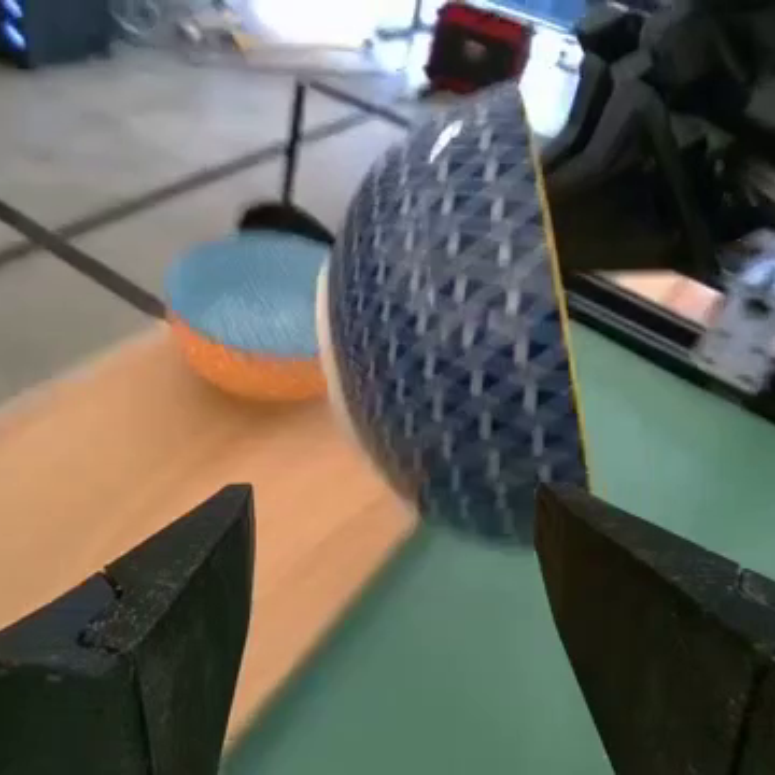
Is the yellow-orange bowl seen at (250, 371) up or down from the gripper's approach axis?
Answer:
down
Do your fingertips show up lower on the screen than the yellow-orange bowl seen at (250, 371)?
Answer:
yes
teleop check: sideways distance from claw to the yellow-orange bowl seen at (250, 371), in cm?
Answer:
left: 5.5 cm
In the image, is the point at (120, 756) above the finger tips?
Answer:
no
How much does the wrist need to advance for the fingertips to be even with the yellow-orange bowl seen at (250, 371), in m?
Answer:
0.253 m
